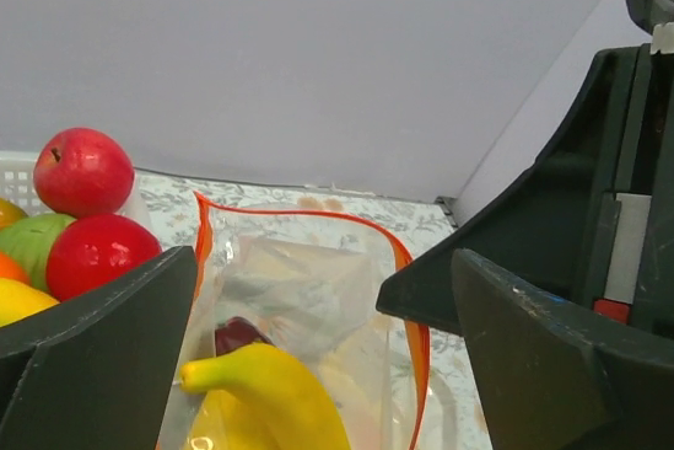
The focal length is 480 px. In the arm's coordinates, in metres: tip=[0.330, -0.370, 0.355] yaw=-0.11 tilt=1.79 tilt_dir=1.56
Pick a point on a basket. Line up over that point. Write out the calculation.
Basket: at (1, 173)
Where the gripper would land: below the image
Error right in the image ≈ -0.216 m
Error up in the image ≈ 0.246 m
Image right, in the arm's axes = (cos(yaw), sin(yaw)) = (cos(-0.11), sin(-0.11)) = (0.994, -0.110)
Image up, in the arm's axes = (-sin(yaw), cos(yaw)) = (0.110, 0.994)
Move = error right · image right + error up · image up = -0.216 · (0.994, -0.110) + 0.246 · (0.110, 0.994) = (-0.188, 0.268) m
Goal = tip + move = (0.330, -0.370) + (-0.188, 0.268) = (0.142, -0.102) m
Distance to move = √((-0.188)² + 0.268²) = 0.327 m
Already lined up (within 0.02 m)? 0.327 ≥ 0.02, so no
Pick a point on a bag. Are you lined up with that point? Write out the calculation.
Bag: at (321, 290)
Where the gripper would land: below the image
Error right in the image ≈ 0.123 m
Error up in the image ≈ 0.294 m
Image right, in the arm's axes = (cos(yaw), sin(yaw)) = (cos(-0.11), sin(-0.11)) = (0.994, -0.110)
Image up, in the arm's axes = (-sin(yaw), cos(yaw)) = (0.110, 0.994)
Move = error right · image right + error up · image up = 0.123 · (0.994, -0.110) + 0.294 · (0.110, 0.994) = (0.155, 0.279) m
Goal = tip + move = (0.330, -0.370) + (0.155, 0.279) = (0.485, -0.091) m
Distance to move = √(0.155² + 0.279²) = 0.319 m
Lined up (within 0.02 m)? 0.319 ≥ 0.02, so no
